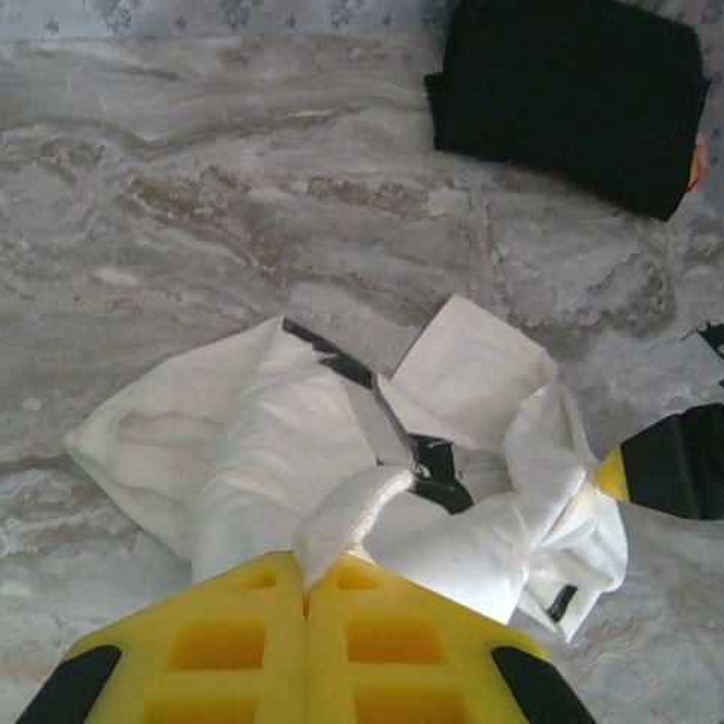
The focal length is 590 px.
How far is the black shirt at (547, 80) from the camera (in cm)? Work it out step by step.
Actual span ≈ 27.6 cm
Endpoints: (445, 48), (698, 129)
Apparent span = √((698 − 445)² + (129 − 48)²) = 266 px
Distance = focal length × actual span ÷ apparent span = 590 × 27.6 ÷ 266 = 61.2 cm
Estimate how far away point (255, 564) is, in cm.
8.4
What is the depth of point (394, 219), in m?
0.542
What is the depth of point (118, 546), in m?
0.368
